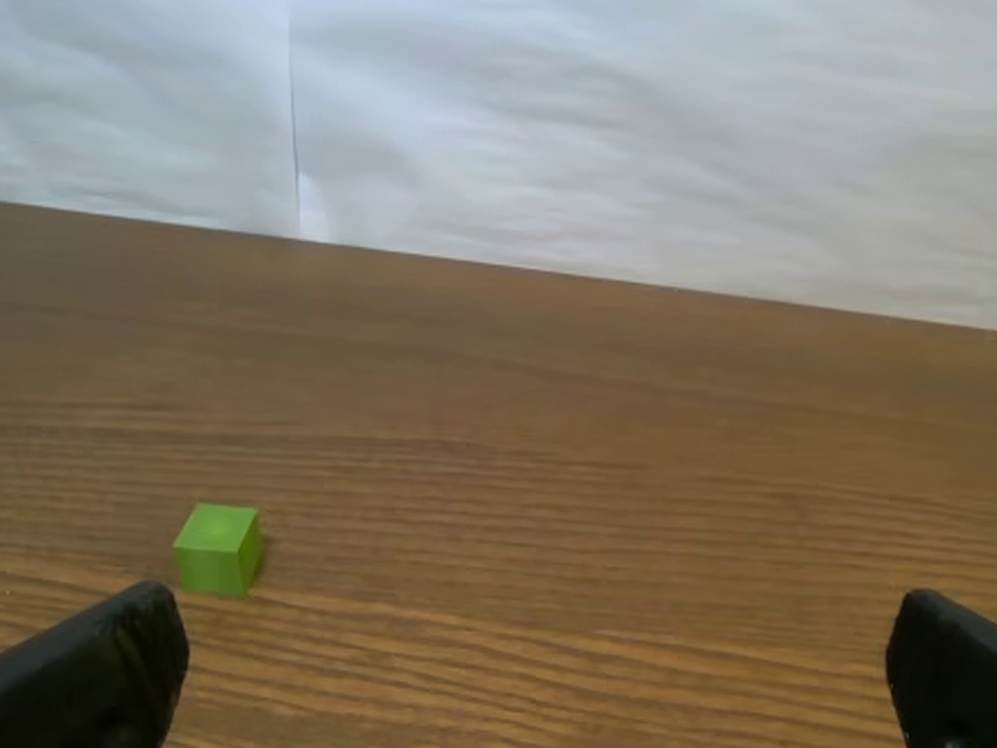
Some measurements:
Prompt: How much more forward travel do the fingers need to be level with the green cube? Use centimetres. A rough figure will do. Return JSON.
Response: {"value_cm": 16}

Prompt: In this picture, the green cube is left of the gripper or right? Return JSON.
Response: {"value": "left"}

